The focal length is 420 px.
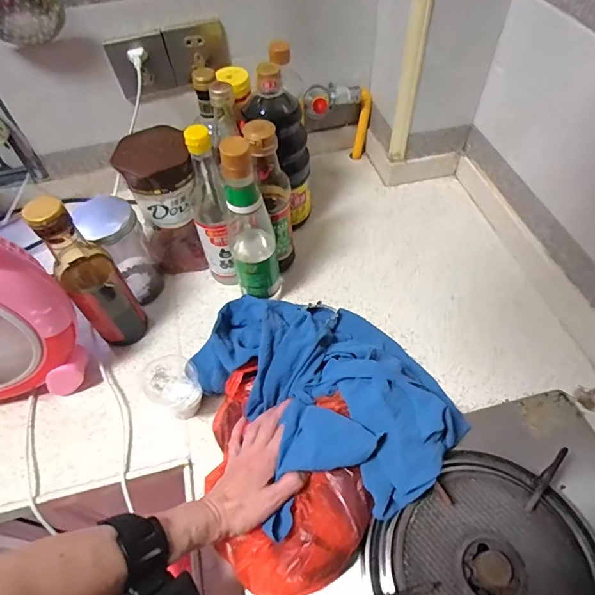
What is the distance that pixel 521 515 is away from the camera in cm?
42.9

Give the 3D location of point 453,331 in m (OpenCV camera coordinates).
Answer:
(0.224, 0.048, 0.610)

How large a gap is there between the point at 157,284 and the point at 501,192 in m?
0.577

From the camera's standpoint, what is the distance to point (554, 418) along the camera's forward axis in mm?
513

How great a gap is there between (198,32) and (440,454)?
67.1 centimetres

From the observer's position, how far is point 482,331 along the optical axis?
1.997ft

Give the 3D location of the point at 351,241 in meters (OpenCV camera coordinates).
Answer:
(0.091, -0.094, 0.716)

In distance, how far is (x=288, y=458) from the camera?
0.445 metres

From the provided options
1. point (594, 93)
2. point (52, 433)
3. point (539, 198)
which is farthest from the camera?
point (539, 198)

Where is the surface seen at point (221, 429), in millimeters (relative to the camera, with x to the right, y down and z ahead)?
(-94, 162, 521)

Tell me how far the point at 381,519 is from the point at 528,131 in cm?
55.4

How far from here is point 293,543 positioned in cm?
39.9

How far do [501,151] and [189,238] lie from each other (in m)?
0.508

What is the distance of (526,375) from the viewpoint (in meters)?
0.560

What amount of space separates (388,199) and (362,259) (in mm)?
152

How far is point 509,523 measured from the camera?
0.426 meters

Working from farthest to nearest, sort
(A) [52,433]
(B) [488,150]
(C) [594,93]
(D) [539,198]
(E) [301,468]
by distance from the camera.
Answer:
(B) [488,150]
(D) [539,198]
(A) [52,433]
(C) [594,93]
(E) [301,468]

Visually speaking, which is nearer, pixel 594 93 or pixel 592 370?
pixel 594 93

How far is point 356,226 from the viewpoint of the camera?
73.4 cm

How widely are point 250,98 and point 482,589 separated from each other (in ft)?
2.073

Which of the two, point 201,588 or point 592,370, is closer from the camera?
point 201,588

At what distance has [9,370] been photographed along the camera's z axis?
1.662 ft

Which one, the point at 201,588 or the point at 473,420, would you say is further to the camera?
the point at 473,420
